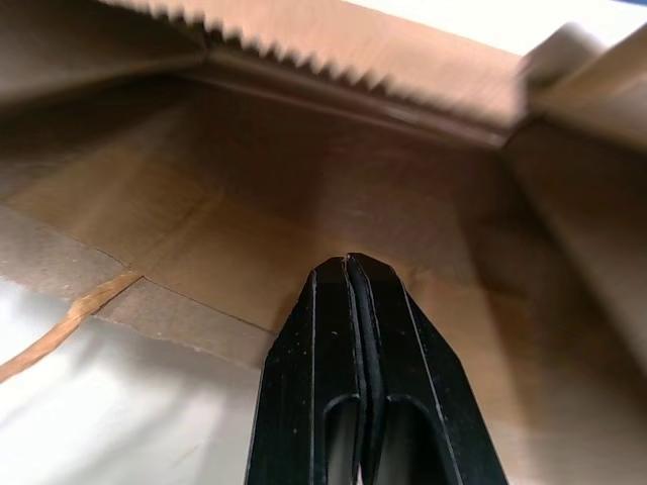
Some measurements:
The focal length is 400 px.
How far away from the viewer does pixel (347, 178) sit in mm?
Answer:
137
What's the z-distance of pixel (193, 210) from the camera in mm?
Answer:
115
Can you estimate how far pixel (117, 178) is from pixel (358, 454) in mm?
Answer:
97
depth of pixel (117, 178)
Give it in mm.
Answer:
114
Tell me the distance from the camera to pixel (486, 365). Give it in mm.
Answer:
97
Measure how far pixel (213, 198) and pixel (486, 365) are from each other. Give it in mm.
Answer:
88
please estimate depth for pixel (419, 221)
Give it in mm.
Answer:
129
